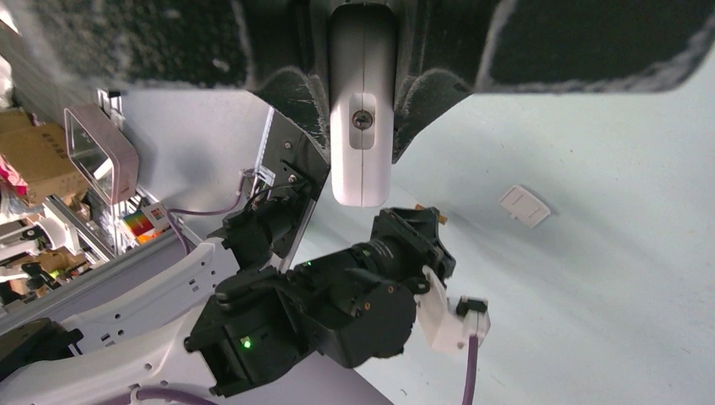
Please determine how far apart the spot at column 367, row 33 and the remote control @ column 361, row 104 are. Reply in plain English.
My estimate is 0.016 meters.
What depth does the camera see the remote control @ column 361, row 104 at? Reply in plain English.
Its depth is about 0.089 meters.
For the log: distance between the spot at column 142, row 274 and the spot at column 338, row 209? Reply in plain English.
My estimate is 0.488 meters.
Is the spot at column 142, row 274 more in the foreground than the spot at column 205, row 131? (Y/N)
N
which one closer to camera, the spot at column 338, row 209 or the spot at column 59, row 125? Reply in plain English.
That's the spot at column 338, row 209.
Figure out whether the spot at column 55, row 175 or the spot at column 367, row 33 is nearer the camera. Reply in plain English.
Looks like the spot at column 367, row 33.
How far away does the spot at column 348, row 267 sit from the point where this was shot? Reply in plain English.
Roughly 0.325 meters.
